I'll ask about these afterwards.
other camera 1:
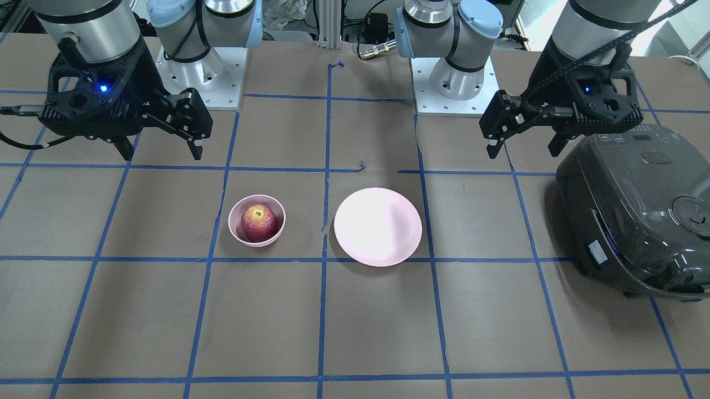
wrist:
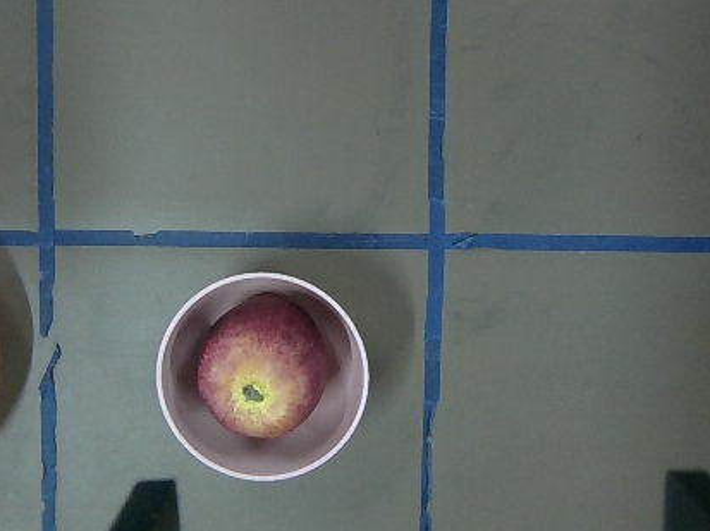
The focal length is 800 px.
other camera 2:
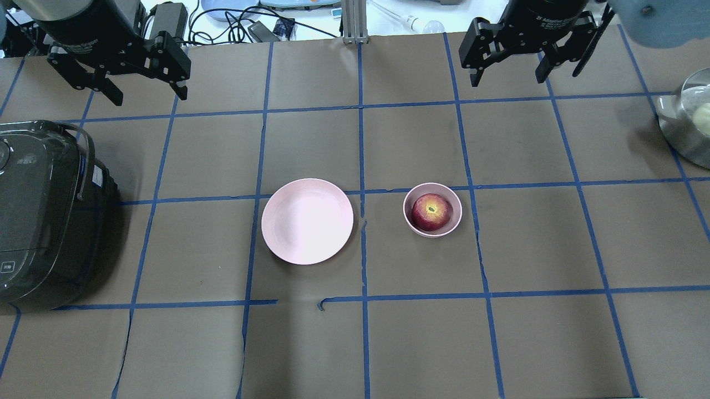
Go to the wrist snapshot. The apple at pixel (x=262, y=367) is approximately 7.5 cm in width.
